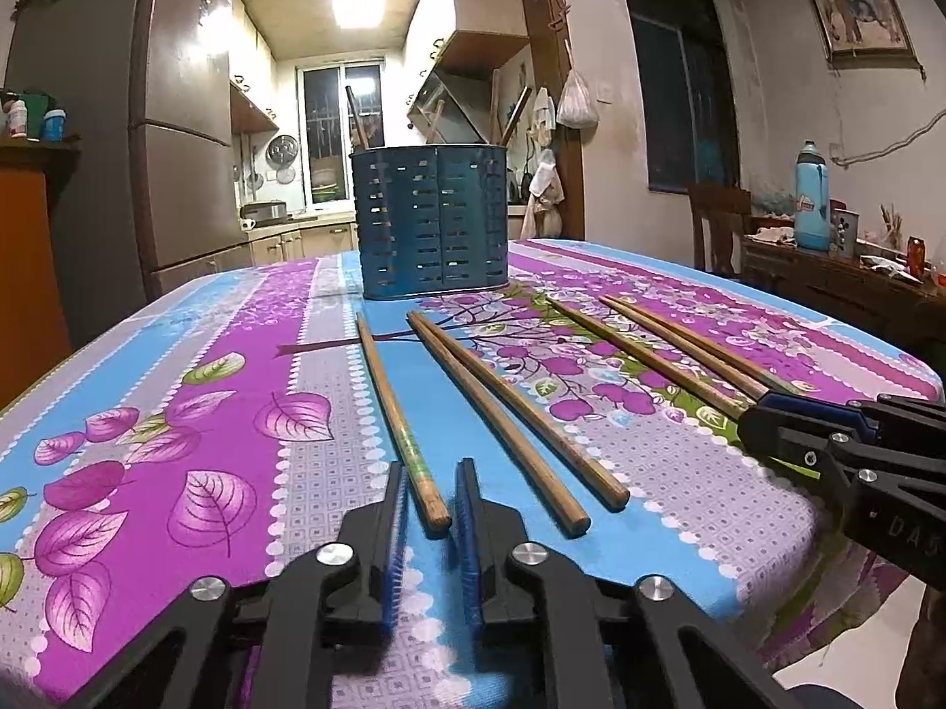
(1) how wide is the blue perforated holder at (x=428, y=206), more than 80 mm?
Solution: Yes.
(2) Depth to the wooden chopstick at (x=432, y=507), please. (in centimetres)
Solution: About 11.7 cm.
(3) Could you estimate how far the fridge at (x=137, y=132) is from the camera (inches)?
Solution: About 25.8 in.
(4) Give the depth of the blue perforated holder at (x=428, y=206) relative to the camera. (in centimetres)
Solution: About 35.6 cm.
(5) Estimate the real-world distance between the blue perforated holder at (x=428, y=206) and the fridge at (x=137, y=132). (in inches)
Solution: About 31.5 in.
